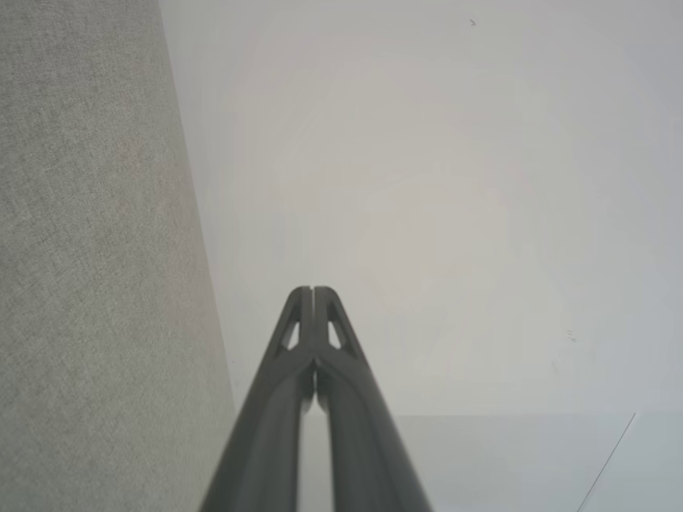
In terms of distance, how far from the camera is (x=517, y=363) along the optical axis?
2.392 feet

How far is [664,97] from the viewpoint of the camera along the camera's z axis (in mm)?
469

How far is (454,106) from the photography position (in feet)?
1.646

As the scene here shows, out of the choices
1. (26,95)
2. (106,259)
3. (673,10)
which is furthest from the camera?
(673,10)

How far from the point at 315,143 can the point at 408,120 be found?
0.132 m

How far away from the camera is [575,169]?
0.527 metres

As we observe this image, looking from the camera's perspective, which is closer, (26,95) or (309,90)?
(26,95)

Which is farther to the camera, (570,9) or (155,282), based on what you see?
(570,9)

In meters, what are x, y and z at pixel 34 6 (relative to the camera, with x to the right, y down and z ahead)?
(-0.146, -0.119, 0.162)

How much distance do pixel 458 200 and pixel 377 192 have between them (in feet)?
0.387

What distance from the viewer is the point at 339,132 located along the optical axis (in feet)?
1.727

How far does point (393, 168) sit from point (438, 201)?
0.086 meters

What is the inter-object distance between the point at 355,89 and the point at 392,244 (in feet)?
0.793

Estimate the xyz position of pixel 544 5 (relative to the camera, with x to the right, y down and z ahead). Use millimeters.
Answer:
(235, -289, 431)

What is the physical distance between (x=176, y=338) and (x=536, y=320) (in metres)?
0.587

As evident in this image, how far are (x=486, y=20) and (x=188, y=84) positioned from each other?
395mm

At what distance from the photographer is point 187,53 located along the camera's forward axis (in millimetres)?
486

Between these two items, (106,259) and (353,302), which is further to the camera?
(353,302)

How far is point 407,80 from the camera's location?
49.1 cm

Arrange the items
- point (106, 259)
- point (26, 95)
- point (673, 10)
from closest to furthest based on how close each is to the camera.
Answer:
point (26, 95) → point (106, 259) → point (673, 10)

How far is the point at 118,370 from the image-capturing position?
235mm

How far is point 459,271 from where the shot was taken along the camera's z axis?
0.635 metres

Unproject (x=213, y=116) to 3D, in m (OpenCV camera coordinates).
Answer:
(-0.184, -0.203, 0.533)
